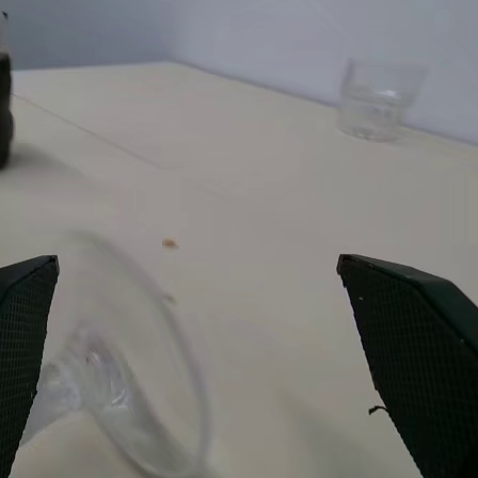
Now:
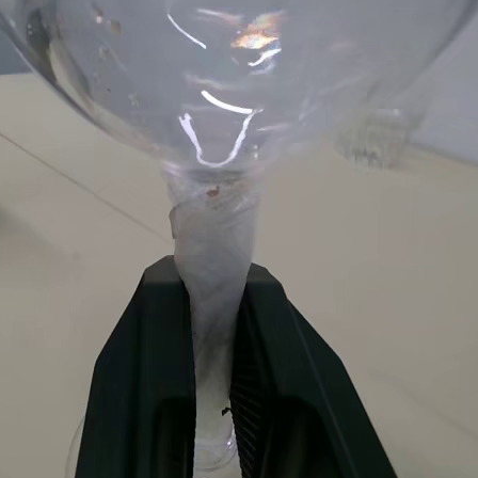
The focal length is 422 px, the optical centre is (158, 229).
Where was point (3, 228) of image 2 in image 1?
[53, 169]
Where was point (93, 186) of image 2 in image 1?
[124, 146]
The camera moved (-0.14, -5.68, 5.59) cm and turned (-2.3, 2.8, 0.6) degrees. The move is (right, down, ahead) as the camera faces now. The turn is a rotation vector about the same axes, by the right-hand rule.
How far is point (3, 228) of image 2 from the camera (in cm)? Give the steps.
Match in image 1: (53, 169)
Lens distortion: small
With the camera's turn undone = (53, 169) rotated by (2.3, -2.8, -0.6) degrees = (29, 152)
Disparity in y = 152 - 228 = -76 px
Pixels from centre = 152 - 229 = -77 px
Depth = (focal length * move down - pixels from centre * move ahead) / disparity = (422 * (-5.68) - (-77) * 5.59) / (-76) = (-2396.96 - (-430.43)) / (-76) = -1966.53 / (-76) = 25.9 cm
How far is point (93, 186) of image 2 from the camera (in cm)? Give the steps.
Match in image 1: (124, 146)
Lens distortion: small
With the camera's turn undone = (124, 146) rotated by (2.3, -2.8, -0.6) degrees = (102, 128)
Disparity in y = 128 - 186 = -58 px
Pixels from centre = 128 - 229 = -101 px
Depth = (focal length * move down - pixels from centre * move ahead) / disparity = (422 * (-5.68) - (-101) * 5.59) / (-58) = (-2396.96 - (-564.59)) / (-58) = -1832.37 / (-58) = 31.6 cm
